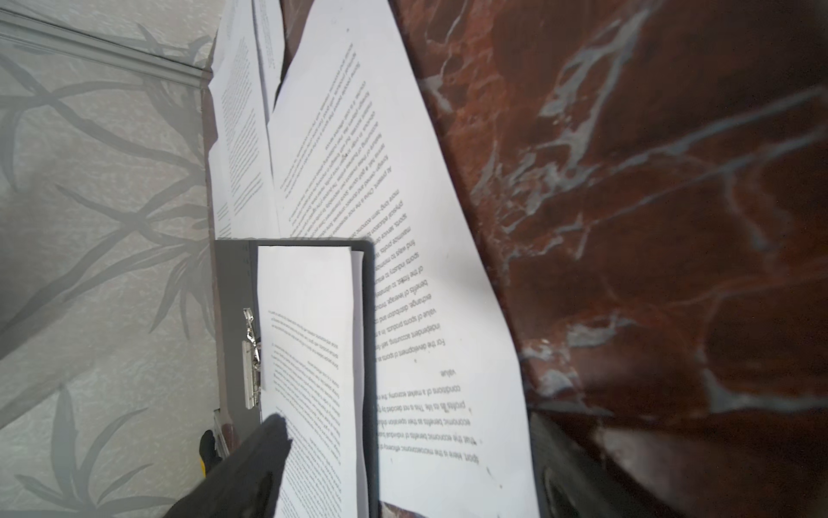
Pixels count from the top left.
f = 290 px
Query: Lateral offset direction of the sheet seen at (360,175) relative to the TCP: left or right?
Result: The sheet seen at (360,175) is positioned to the gripper's left.
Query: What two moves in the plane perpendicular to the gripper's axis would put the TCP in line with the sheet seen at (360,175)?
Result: The sideways and vertical offset from the gripper's axis to the sheet seen at (360,175) is 2.3 centimetres to the left and 5.3 centimetres up.
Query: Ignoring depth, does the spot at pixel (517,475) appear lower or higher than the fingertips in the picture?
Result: The spot at pixel (517,475) is lower in the picture.
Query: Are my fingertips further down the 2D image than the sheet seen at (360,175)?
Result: Yes.
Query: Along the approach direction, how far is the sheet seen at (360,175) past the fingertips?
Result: Measured along the approach axis, the fingertips are short of the sheet seen at (360,175) by 11.0 centimetres.
